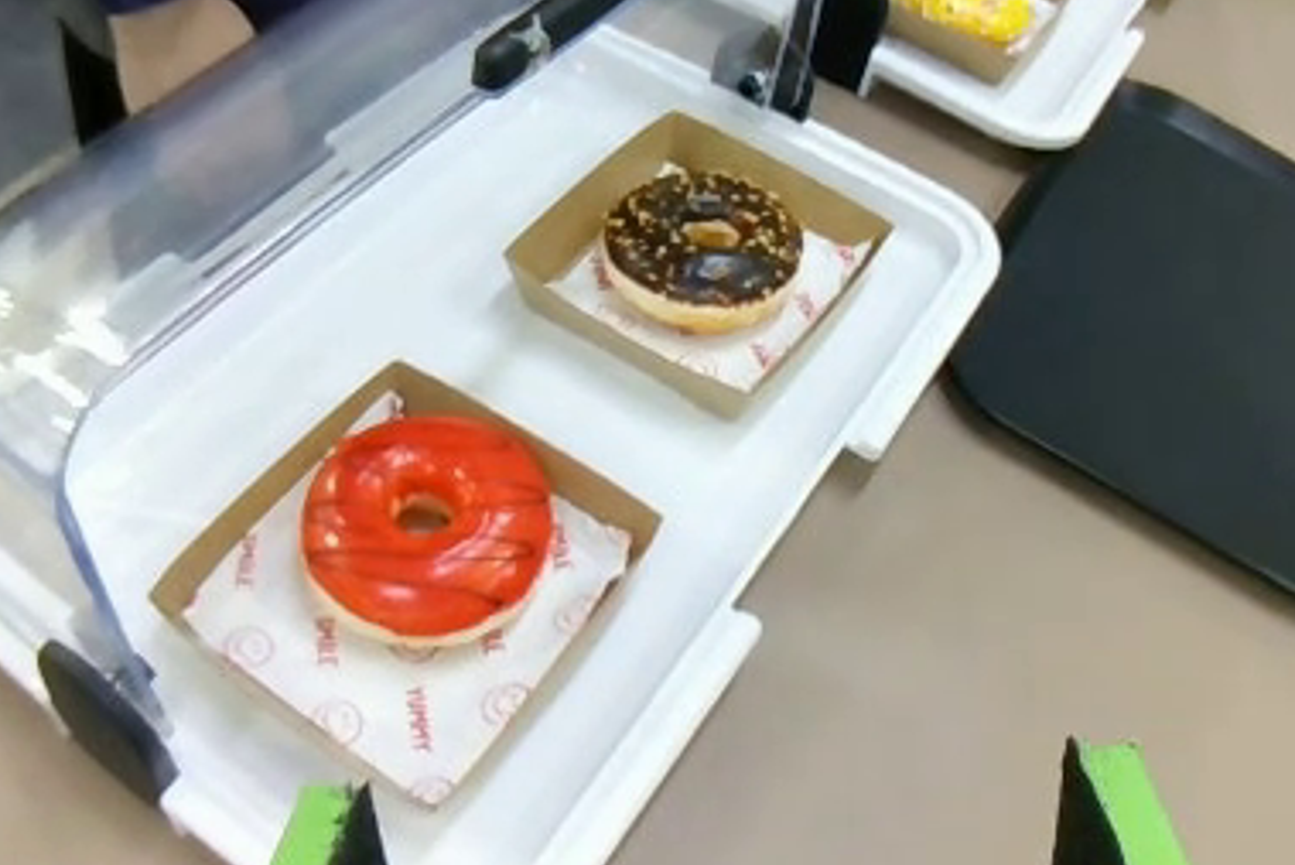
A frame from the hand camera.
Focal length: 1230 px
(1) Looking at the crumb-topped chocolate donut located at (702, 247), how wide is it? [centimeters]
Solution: 9.2
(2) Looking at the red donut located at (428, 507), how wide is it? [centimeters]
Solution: 9.3
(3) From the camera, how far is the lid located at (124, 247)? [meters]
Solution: 0.331
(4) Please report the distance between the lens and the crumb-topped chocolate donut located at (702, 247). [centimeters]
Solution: 56.3
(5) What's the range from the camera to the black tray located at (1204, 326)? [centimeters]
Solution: 62.8
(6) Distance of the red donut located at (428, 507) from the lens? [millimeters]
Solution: 454
